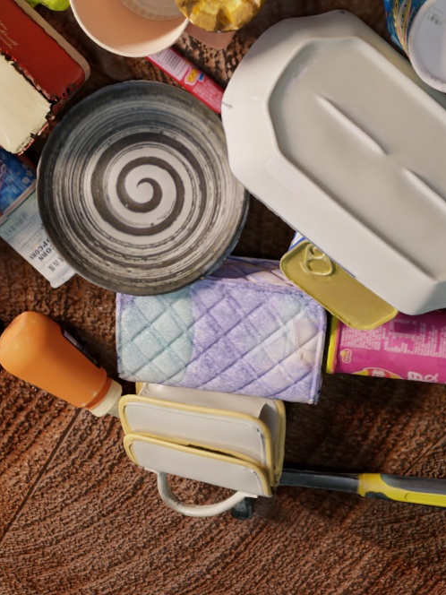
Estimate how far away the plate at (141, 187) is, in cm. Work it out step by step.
Endpoints: (141, 80), (141, 294)
True size ≈ 18.1 cm
Apparent size = 294 − 80 = 214 px
Focal length ≈ 820 px
Distance from the camera = focal length × true size ÷ apparent size = 820 × 18.1 ÷ 214 = 69.4 cm
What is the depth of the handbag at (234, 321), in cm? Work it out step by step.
Endpoints: (115, 310), (325, 336)
True size ≈ 19.6 cm
Apparent size = √((325 − 115)² + (336 − 310)²) = 212 px
Distance from the camera = focal length × true size ÷ apparent size = 820 × 19.6 ÷ 212 = 75.8 cm
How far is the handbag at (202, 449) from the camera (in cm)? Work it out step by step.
Endpoints: (123, 440), (285, 440)
True size ≈ 16.7 cm
Apparent size = 285 − 123 = 162 px
Distance from the camera = focal length × true size ÷ apparent size = 820 × 16.7 ÷ 162 = 84.5 cm
